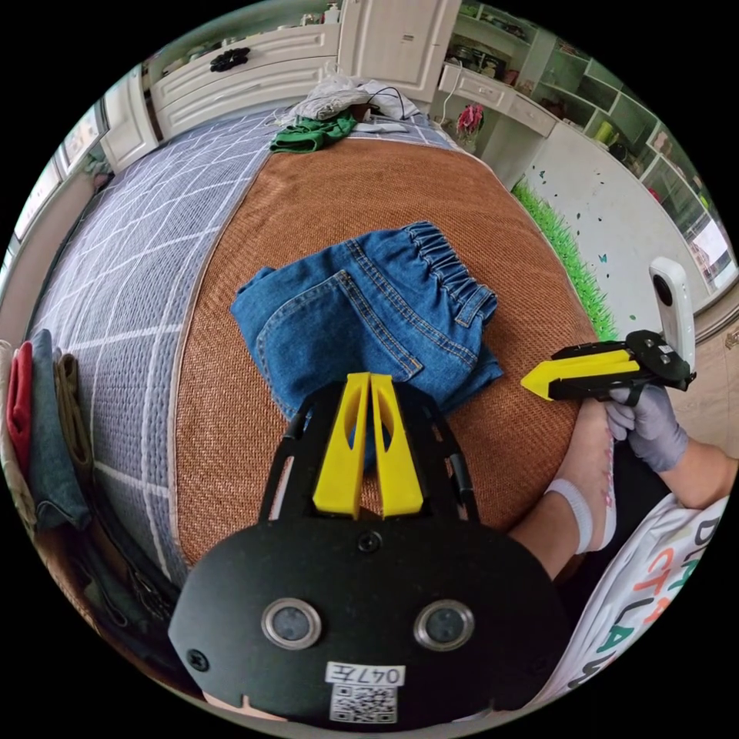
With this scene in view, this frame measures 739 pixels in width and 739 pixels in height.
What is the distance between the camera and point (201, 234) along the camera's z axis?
39.4 cm

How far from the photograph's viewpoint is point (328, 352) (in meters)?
0.28

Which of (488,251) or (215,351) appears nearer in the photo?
(215,351)

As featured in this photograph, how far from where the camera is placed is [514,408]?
1.050 feet

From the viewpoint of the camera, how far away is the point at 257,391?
0.995ft

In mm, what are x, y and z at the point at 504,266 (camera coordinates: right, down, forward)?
(319, -262, 425)

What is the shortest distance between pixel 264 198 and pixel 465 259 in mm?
559

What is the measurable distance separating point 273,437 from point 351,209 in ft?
1.72

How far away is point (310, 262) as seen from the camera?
303 millimetres

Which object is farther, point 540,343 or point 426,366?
point 540,343

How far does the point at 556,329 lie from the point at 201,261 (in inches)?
32.46

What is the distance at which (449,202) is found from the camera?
1.602ft

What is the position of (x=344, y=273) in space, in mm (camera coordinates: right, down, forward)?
(-42, -156, 309)

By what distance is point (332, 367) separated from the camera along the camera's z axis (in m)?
0.27

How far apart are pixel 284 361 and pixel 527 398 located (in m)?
0.40

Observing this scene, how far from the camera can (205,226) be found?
1.323ft

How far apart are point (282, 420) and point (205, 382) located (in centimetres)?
15.2

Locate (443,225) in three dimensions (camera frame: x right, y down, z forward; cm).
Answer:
(17.9, -37.4, 44.5)

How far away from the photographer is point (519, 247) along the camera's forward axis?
1.522 ft

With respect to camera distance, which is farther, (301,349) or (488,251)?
(488,251)

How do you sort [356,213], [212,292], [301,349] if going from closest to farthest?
[301,349] < [212,292] < [356,213]

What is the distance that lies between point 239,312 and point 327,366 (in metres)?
0.17

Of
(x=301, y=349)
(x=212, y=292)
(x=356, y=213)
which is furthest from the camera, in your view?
(x=356, y=213)
